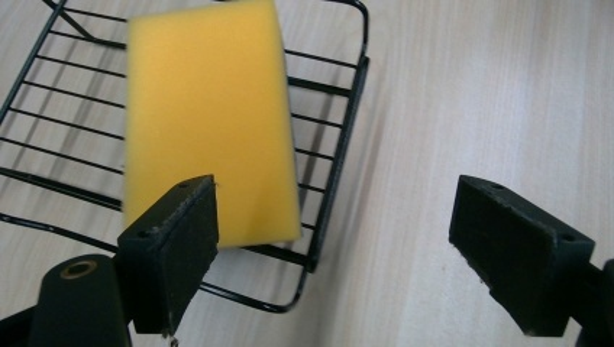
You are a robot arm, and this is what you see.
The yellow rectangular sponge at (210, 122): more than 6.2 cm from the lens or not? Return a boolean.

True

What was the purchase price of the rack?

The price of the rack cannot be determined from the photo.

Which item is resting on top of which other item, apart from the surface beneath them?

Yellow sponge on black wire rack

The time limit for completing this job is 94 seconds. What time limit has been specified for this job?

The specified time limit is 94 seconds.

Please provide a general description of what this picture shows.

The picture shows a yellow rectangular sponge on a black wire rack, which stands on a pale wood-grain surface, with dark gripper fingers visible in the foreground.

